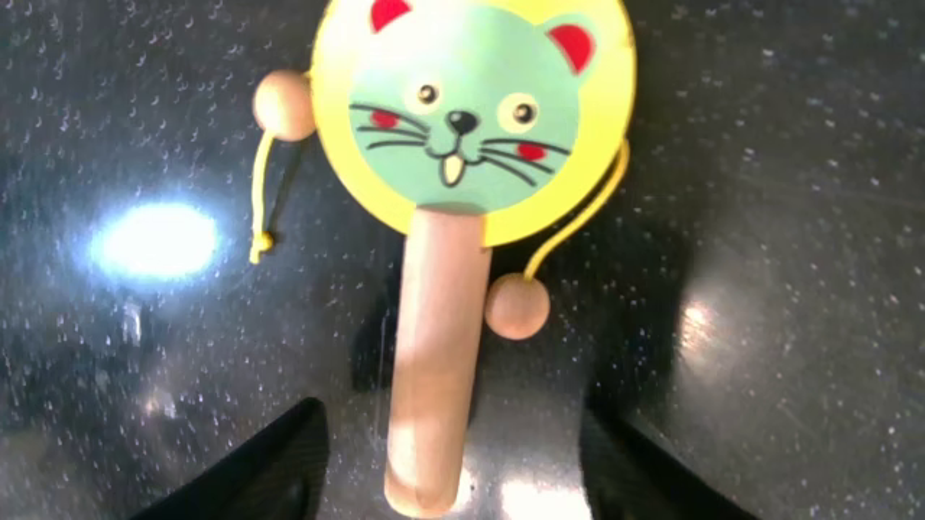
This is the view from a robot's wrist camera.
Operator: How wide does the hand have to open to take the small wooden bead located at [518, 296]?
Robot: The small wooden bead located at [518, 296] has a width of 0.011 m.
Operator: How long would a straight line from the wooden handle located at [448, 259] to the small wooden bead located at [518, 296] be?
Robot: The vector from the wooden handle located at [448, 259] to the small wooden bead located at [518, 296] has a length of 0.016 m.
